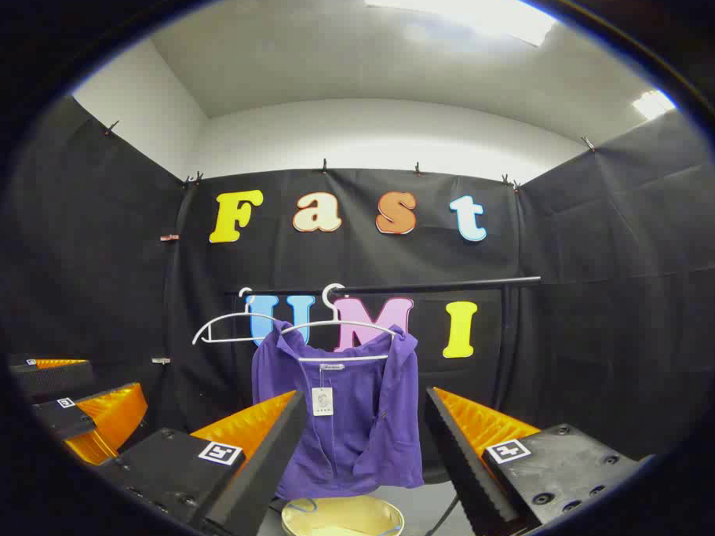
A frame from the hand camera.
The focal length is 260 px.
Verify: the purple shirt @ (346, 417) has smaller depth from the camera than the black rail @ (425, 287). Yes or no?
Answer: no
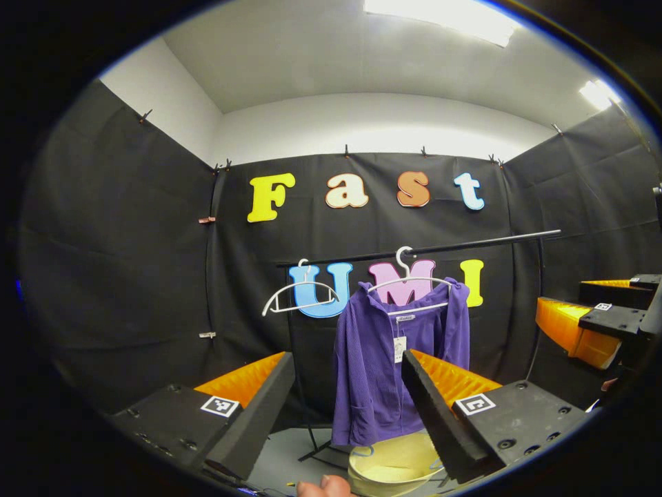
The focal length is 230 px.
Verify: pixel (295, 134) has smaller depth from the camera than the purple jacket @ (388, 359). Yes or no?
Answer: no
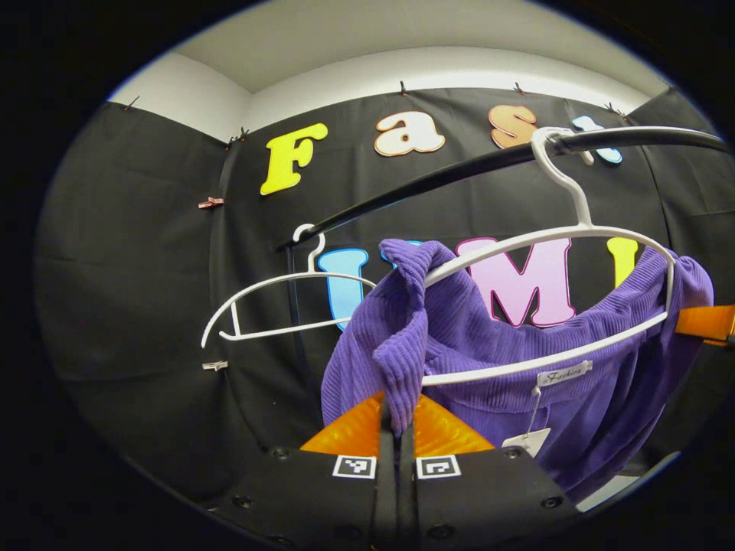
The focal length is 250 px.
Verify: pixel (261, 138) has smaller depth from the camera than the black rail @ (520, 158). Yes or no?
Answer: no
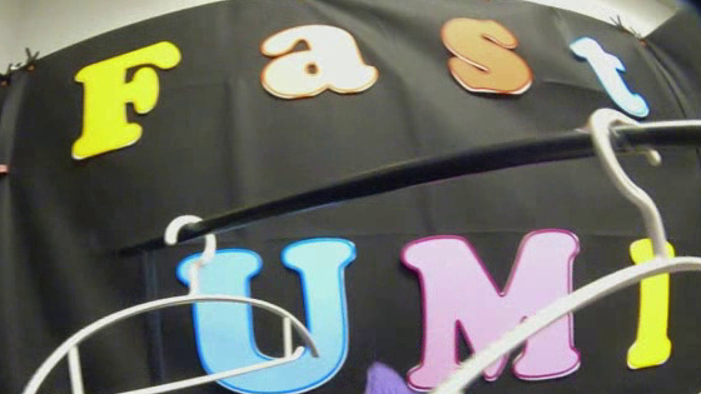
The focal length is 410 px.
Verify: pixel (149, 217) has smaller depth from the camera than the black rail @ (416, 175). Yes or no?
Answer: no
